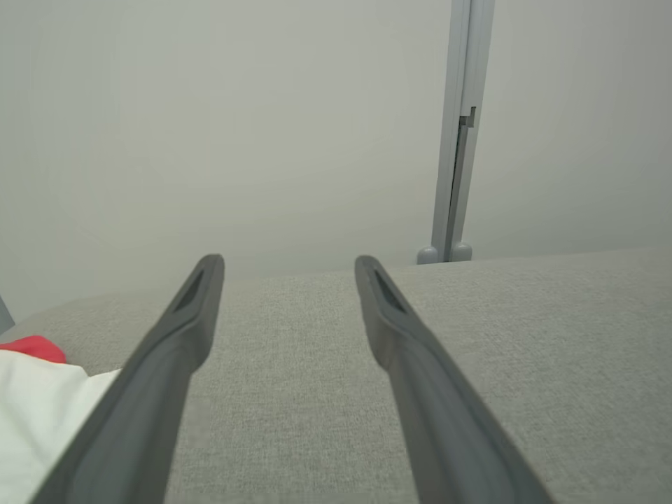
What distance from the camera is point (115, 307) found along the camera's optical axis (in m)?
0.349

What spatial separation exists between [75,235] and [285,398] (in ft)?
2.066

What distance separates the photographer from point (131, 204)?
23.61 inches

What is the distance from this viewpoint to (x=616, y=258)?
0.401m

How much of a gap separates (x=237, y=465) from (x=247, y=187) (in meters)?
0.491

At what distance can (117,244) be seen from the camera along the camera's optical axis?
0.633 m

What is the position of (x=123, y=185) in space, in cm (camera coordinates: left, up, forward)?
(38.8, 12.1, 58.3)

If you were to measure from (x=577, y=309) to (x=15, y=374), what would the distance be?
1.449 ft

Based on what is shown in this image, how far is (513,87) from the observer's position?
58.0 cm

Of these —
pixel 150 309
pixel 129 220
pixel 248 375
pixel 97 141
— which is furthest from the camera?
pixel 129 220

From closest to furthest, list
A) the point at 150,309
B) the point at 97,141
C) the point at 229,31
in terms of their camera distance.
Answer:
the point at 150,309
the point at 229,31
the point at 97,141

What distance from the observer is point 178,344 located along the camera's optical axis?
0.072 metres

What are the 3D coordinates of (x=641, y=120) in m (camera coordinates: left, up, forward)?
(-0.536, 0.231, 0.626)

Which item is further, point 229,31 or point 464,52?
point 464,52

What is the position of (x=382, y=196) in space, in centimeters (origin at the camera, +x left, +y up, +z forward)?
(-8.5, 10.2, 63.7)

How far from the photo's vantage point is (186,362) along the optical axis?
0.243ft

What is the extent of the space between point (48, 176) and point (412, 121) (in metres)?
0.659

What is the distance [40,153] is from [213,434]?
2.074 feet

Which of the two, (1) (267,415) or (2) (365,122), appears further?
(2) (365,122)

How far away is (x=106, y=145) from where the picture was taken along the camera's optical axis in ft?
1.803

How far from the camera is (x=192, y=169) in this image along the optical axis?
58.2 centimetres

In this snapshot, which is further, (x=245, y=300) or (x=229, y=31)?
(x=229, y=31)

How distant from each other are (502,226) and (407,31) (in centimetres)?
39.7
